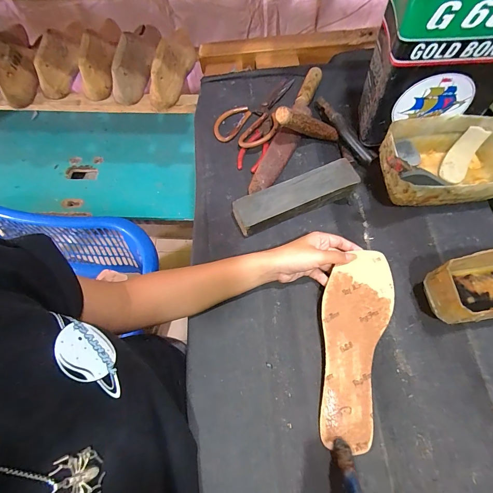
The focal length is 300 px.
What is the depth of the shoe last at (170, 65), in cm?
64.0
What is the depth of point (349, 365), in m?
0.38
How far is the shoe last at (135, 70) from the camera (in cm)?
65.1
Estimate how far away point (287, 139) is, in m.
0.52
